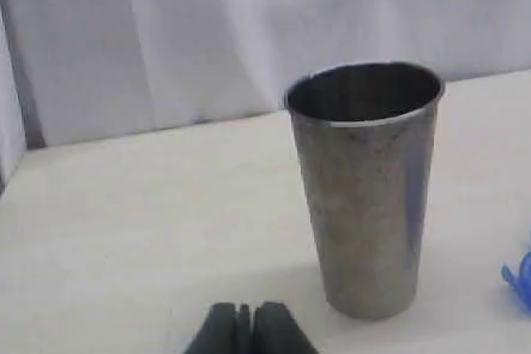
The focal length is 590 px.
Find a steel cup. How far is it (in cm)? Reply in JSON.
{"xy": [366, 190], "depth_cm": 32.1}
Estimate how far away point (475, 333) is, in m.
0.347
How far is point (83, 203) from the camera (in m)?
0.542
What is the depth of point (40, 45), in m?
0.615
